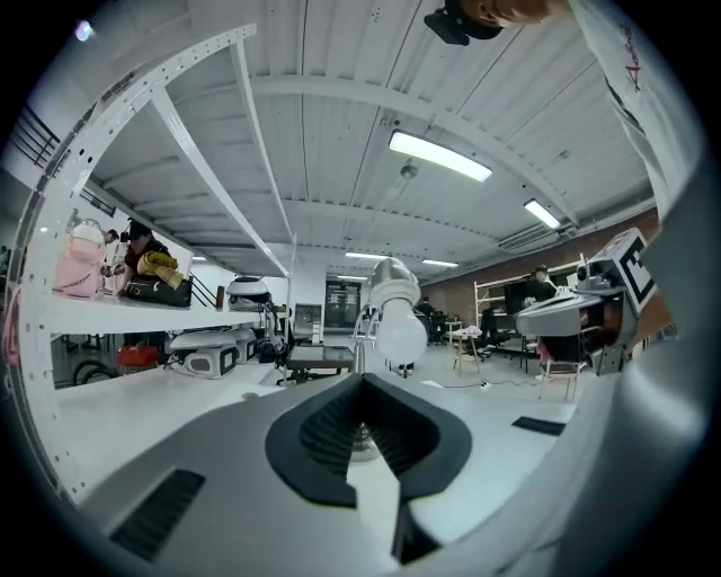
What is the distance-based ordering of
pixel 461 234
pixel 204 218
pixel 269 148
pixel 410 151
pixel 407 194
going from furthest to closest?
1. pixel 461 234
2. pixel 407 194
3. pixel 269 148
4. pixel 410 151
5. pixel 204 218

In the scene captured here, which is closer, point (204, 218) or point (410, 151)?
point (204, 218)

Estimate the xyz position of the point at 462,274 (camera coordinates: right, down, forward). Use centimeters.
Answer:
(353.1, -40.2, 520.4)

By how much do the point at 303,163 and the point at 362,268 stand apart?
369.6 centimetres

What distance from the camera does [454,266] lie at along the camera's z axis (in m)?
4.85

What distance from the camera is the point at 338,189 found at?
7.790 ft

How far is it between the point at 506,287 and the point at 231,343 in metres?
4.83

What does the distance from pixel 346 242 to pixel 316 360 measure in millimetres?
3446

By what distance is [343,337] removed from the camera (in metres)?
5.18

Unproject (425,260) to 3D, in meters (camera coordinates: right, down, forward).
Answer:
(1.846, -0.697, 4.440)

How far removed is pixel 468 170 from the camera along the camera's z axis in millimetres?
1379

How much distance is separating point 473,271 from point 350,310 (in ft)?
13.71

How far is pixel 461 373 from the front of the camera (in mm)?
2460

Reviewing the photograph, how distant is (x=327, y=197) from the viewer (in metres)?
2.56

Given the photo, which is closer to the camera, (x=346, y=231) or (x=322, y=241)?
(x=346, y=231)

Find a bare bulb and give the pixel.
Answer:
(402,336)

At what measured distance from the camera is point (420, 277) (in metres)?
5.28

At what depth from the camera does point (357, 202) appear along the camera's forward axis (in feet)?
8.79
